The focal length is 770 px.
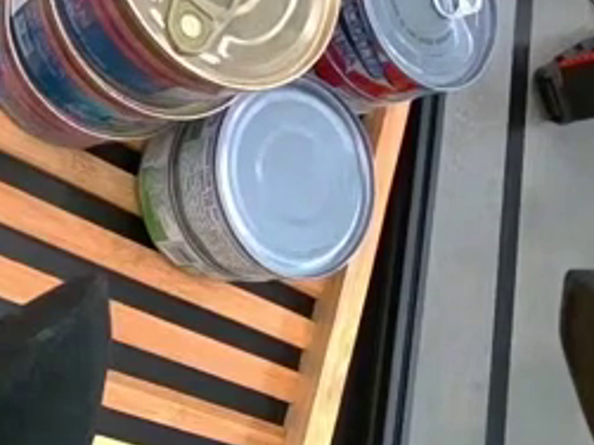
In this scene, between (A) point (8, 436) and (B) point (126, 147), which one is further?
(B) point (126, 147)

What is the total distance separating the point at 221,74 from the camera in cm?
22.4

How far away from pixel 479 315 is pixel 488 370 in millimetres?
125

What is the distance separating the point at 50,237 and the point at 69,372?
233mm

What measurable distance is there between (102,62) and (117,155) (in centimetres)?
10.7

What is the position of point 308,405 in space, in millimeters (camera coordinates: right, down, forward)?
(5, 88, 381)

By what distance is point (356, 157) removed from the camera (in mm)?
339

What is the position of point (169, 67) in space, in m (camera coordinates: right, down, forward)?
(-0.037, -0.045, 0.219)

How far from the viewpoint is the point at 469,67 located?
345 mm

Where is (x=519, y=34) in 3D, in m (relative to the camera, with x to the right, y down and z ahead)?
(0.571, -0.487, 2.000)

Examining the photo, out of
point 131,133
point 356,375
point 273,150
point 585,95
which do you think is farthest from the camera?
point 585,95

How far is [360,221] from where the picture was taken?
0.338 metres

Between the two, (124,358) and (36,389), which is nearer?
(36,389)

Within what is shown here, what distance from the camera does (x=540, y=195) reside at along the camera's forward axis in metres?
1.989

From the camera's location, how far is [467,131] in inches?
71.75

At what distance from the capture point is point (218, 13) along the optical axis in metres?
0.226

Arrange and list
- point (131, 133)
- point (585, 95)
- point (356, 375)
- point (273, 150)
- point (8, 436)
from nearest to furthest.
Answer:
point (8, 436) < point (131, 133) < point (273, 150) < point (356, 375) < point (585, 95)

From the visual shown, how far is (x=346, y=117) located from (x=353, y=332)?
11.8 cm

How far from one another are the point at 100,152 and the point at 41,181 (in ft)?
0.098

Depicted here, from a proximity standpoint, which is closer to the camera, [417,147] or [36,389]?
[36,389]

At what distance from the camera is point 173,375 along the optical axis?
13.68 inches

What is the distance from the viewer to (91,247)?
0.322 m

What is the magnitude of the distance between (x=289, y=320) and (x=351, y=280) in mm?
38
